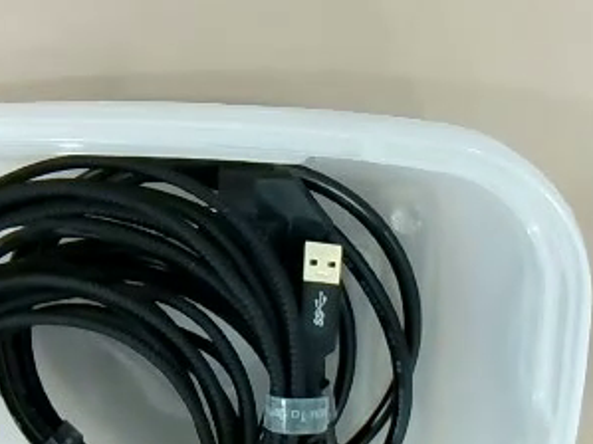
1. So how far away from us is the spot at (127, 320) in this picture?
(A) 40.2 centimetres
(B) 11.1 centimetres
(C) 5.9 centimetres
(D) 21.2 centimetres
(D)
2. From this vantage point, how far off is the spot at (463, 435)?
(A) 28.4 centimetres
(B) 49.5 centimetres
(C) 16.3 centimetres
(A)
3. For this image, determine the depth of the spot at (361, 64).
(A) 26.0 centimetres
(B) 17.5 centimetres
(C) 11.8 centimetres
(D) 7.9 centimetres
(A)
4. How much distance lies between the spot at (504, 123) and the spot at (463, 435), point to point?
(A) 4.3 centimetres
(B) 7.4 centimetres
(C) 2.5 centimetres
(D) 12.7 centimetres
(D)
